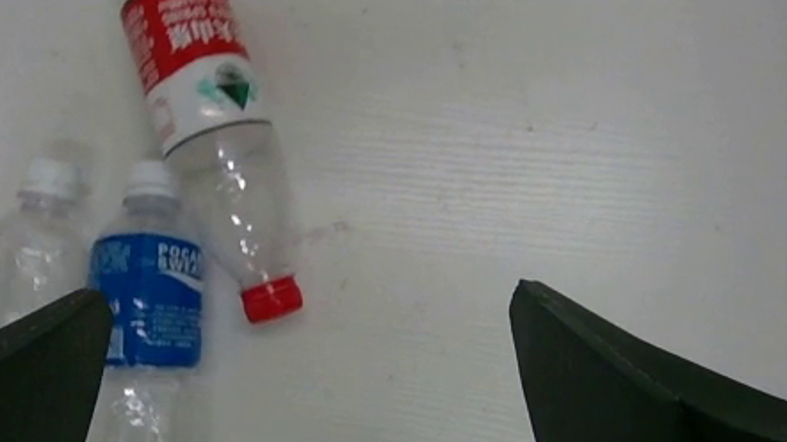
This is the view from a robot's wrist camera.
Which direction should the plain bottle at (34, 253) be nudged, left or right, to bring it sideways toward the red-labelled bottle at (180, 27) in the picture?
A: right
B: left
A

Compared with the red-labelled bottle at (180, 27), which side edge of the frame is the plain bottle at (34, 253) closer to, right or left?
A: left
B: right
A

Should the operator aim the camera further left or right to frame the white cap at (50, 177) in the middle?
A: left
B: right
A

